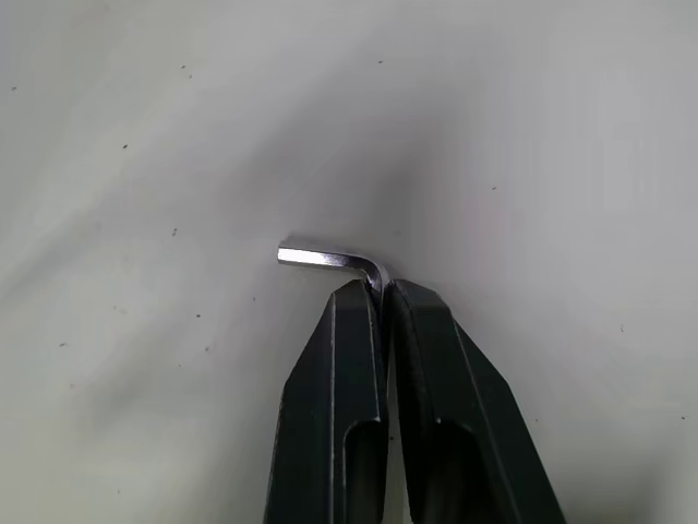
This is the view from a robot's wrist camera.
Point to the key, then give the depth in cm. If something is missing from the image, reply "absent".
=> (327, 261), 10.5 cm
How far back from the lens is pixel (563, 402) (cm)? Leave out the unit.
=> 9.6
Pixel (377, 219) is how far from the camera (cm)? Leave out the unit.
=> 11.0
